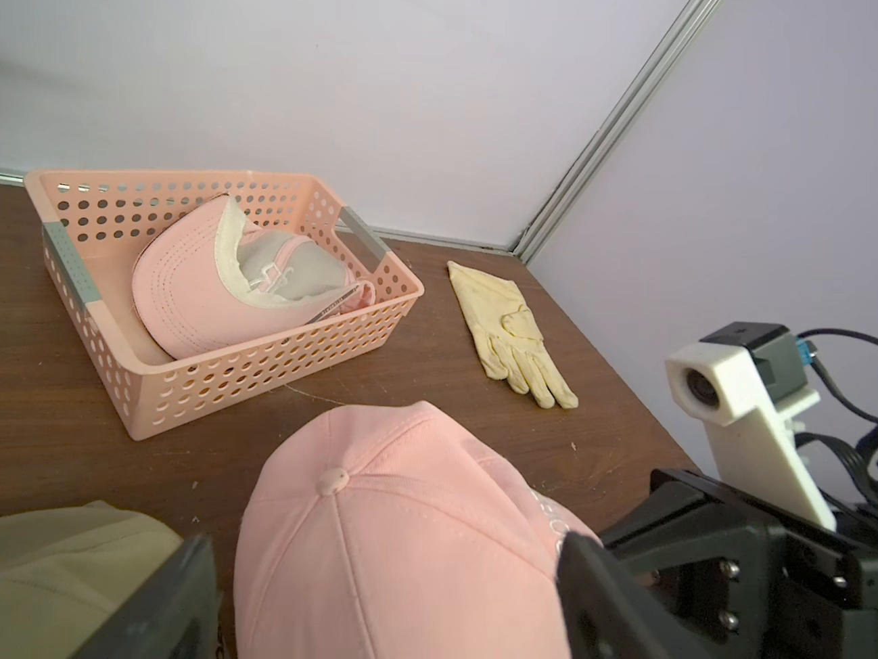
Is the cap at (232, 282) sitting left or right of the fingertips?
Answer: Pretty sure it's left.
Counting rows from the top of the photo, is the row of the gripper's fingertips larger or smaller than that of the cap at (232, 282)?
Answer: The row number is larger for the gripper's fingertips.
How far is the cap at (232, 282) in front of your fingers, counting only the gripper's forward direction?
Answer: 0.328 m or so.
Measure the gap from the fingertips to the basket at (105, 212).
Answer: About 0.414 m from the basket at (105, 212).
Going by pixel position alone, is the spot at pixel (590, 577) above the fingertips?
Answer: No.
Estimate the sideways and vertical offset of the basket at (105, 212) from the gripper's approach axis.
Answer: Go 0.245 m to the left and 0.039 m down.
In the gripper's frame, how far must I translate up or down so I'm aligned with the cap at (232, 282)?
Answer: The gripper's vertical error to the cap at (232, 282), expressed in its own frame, is 0.104 m down.
